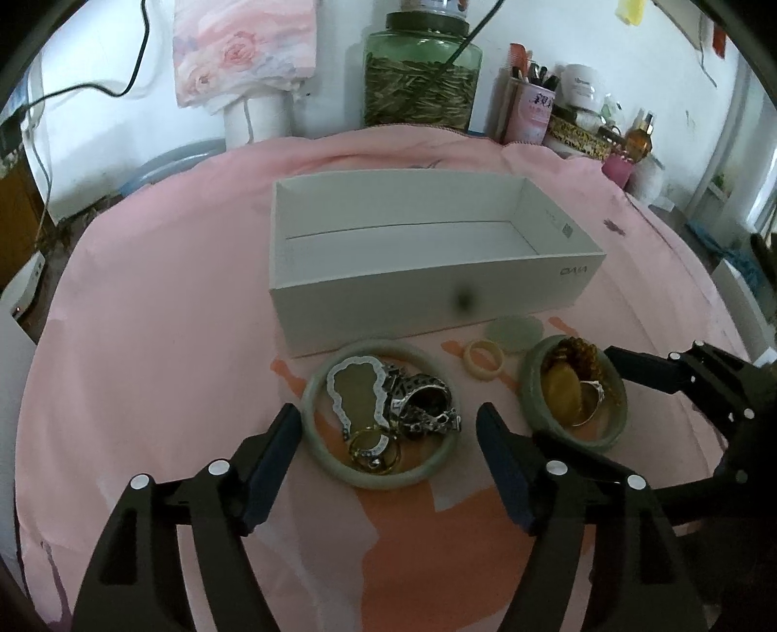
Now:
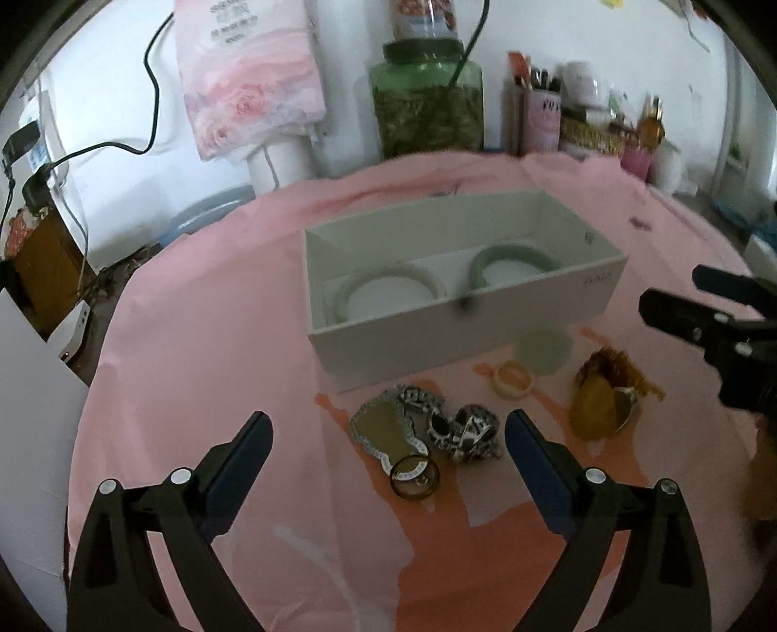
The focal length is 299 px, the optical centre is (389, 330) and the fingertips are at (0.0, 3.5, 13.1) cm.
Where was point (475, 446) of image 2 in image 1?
[441, 426]
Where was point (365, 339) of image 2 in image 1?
[333, 298]
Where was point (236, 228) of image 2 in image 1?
[203, 179]
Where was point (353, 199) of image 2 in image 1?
[329, 160]
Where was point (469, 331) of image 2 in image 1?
[439, 304]
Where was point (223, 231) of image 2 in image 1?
[189, 181]
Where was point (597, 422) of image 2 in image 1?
[559, 412]
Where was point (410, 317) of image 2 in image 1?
[378, 281]
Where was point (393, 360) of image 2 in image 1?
[357, 326]
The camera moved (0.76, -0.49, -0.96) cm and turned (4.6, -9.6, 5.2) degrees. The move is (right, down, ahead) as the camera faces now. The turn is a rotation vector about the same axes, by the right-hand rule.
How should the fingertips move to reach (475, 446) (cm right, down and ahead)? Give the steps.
In image 1: (441, 426)
Lens distortion: too large to triangulate
Estimated depth ≈ 11.4 cm
Right of the camera ≈ 3.6 cm
Down from the camera ≈ 4.8 cm
From the fingertips = (right, down, depth) − fingertips = (3.6, 4.8, 11.4) − (0.0, 3.5, 13.1) = (3.6, 1.3, -1.7) cm
Would the fingertips close on that exact spot? maybe
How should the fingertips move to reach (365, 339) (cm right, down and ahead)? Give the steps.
In image 1: (333, 298)
Lens distortion: small
Without the rotation = (333, 298) rotated by (-4.6, 9.6, -5.2) degrees = (382, 325)
Shift in x = 382 − 365 = 17 px
Pixels from centre = 382 − 389 = -7 px
Depth = (focal length × move right − pixels from centre × move ahead) / shift = (299 × 0.76 − (-7) × (-0.96)) / 17 = (227.24 − 6.72) / 17 = 220.52 / 17 = 13.0 cm
Right of the camera = (x − centre x) × depth / focal length = (365 − 389) × 13.0 / 299 = -1.0 cm
Down from the camera = (y − centre y) × depth / focal length = (339 − 330) × 13.0 / 299 = 0.4 cm
From the fingertips = (right, down, depth) − fingertips = (-1.0, 0.4, 13.0) − (0.0, 3.5, 13.1) = (-1.0, -3.1, -0.1) cm
Would the fingertips close on that exact spot? no
